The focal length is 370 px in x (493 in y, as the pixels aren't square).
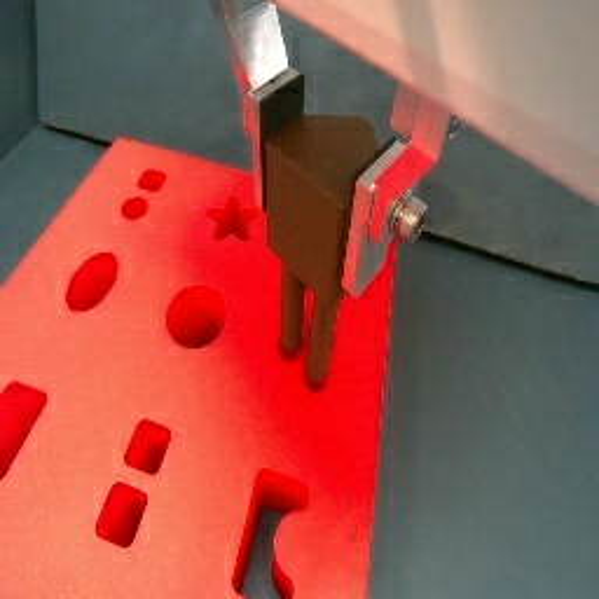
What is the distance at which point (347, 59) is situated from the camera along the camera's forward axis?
1.055 ft

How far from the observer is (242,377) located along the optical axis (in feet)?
0.66

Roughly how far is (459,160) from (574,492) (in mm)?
202

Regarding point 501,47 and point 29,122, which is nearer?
point 501,47

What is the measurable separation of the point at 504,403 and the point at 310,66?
0.857 feet

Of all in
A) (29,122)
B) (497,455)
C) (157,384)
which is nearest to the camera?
(157,384)

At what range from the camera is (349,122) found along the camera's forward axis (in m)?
0.14

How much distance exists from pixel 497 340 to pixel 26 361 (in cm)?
31.9

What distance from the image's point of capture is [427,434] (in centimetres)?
24.6

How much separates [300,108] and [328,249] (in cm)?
4.4

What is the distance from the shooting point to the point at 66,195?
334 millimetres

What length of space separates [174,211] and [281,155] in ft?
0.50

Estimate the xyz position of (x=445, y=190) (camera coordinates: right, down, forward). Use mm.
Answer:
(134, -73, 318)

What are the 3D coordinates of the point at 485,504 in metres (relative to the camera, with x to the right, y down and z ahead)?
(0.120, 0.095, 0.226)

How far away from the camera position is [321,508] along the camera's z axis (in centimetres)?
17.1

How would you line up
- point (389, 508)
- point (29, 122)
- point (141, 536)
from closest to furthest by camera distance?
point (141, 536), point (389, 508), point (29, 122)

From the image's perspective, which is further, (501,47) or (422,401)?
(422,401)

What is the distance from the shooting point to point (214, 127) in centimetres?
34.6

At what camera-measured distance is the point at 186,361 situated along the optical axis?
20.3 centimetres

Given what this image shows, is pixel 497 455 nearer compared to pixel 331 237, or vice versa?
pixel 331 237

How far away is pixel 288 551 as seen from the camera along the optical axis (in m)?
0.16

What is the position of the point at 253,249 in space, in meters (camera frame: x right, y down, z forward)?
(-0.026, -0.027, 0.246)

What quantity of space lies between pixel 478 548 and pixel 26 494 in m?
0.24
